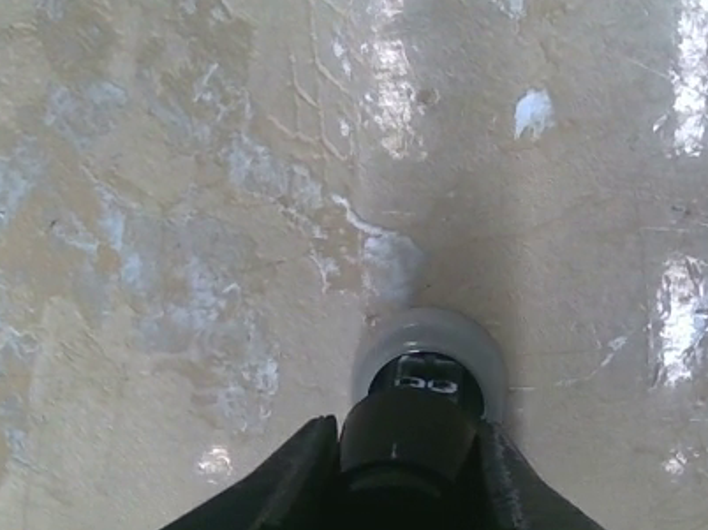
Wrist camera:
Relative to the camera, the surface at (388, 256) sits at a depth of 16 centimeters.
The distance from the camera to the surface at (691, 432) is 15 centimeters.
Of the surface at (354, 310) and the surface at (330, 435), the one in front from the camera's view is the surface at (330, 435).
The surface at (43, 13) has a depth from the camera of 17 centimeters.
